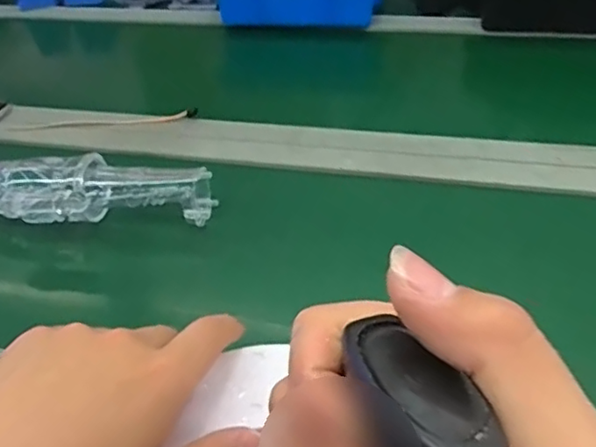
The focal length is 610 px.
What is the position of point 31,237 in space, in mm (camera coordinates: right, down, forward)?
(-294, 16, 651)

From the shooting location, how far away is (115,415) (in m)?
0.241

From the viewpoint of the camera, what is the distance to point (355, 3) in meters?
0.958

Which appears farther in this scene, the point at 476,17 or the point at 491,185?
the point at 476,17

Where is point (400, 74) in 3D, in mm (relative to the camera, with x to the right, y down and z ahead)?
(195, -288, 1177)

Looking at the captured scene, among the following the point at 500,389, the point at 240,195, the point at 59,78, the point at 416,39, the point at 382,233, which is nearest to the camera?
the point at 500,389

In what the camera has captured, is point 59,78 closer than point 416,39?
No

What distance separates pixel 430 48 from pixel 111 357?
0.955 meters

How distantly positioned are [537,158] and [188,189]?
15.33 inches

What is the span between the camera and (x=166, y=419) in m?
0.260

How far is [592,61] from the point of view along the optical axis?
0.991 meters

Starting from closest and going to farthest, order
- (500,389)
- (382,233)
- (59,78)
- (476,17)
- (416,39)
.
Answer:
(500,389) < (382,233) < (476,17) < (416,39) < (59,78)

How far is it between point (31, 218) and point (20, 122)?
0.735ft

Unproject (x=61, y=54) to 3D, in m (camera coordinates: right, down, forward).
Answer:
(-0.512, -0.366, 1.270)

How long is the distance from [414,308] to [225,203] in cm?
53.5

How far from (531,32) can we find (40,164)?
76.6cm

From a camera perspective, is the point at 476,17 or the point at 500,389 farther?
the point at 476,17

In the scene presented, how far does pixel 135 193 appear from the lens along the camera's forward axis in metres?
0.617

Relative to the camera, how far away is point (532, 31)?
971mm

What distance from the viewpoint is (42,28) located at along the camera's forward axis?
3.884ft

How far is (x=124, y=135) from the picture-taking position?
2.474 ft

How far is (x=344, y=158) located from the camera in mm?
729

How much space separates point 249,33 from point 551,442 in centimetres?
102.9
